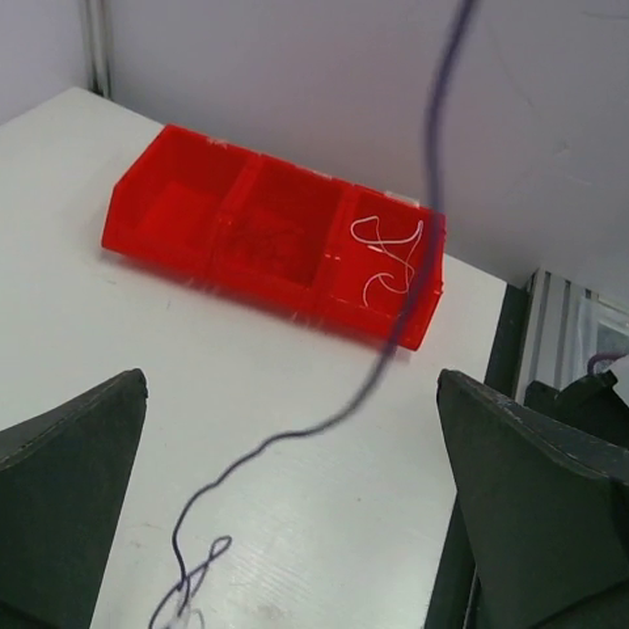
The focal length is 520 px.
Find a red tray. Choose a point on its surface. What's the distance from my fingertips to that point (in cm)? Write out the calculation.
Where the fingertips would meet: at (289, 381), depth ≈ 14.9 cm
Red tray: at (325, 249), depth ≈ 54.5 cm
Forward = object depth - fingertip depth = 54.5 - 14.9 = 39.6 cm
Right of the fingertips ≈ 3.4 cm
Down from the fingertips ≈ -9.4 cm
Straight-line distance = √(forward² + right² + down²) = √(39.6² + 3.4² + (-9.4)²) = 40.8 cm
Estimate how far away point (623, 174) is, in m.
0.597
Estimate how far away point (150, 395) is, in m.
0.484
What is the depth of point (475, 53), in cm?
57.6
